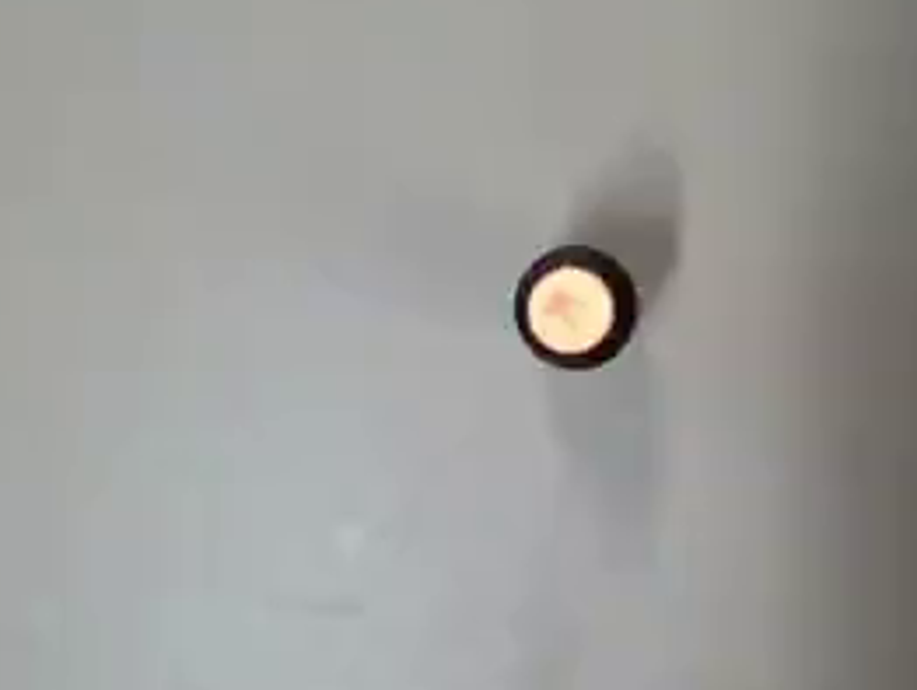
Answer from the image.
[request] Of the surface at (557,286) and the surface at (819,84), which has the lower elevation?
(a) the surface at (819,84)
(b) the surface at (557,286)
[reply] a
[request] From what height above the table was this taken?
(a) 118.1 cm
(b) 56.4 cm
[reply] b
